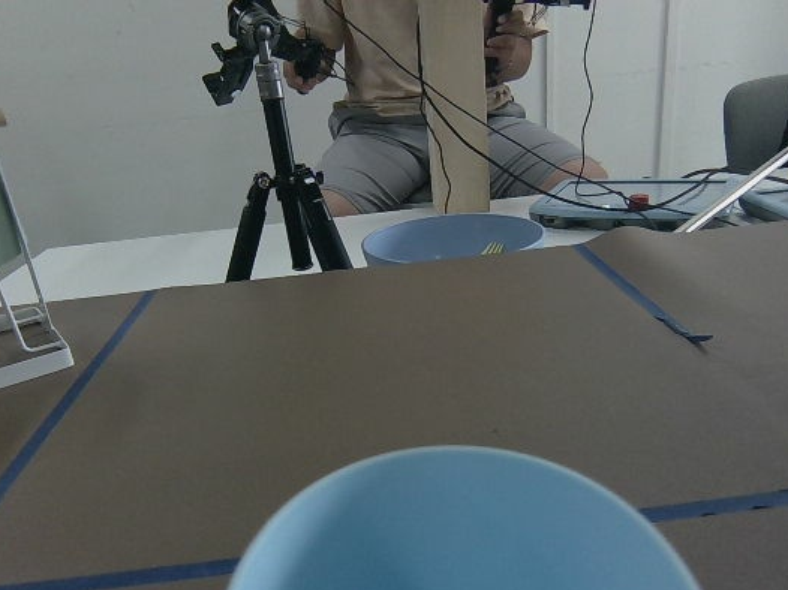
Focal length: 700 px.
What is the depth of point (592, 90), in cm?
243.7
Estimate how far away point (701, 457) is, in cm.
33.2
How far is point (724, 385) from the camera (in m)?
0.39
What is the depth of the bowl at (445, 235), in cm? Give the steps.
Real size ≈ 19.9 cm
Opposite edges: (361, 246), (541, 226)
Apparent size = √((541 - 361)² + (246 - 226)²) = 181 px
Depth = focal length × real size / apparent size = 700 × 19.9 / 181 = 77.0 cm
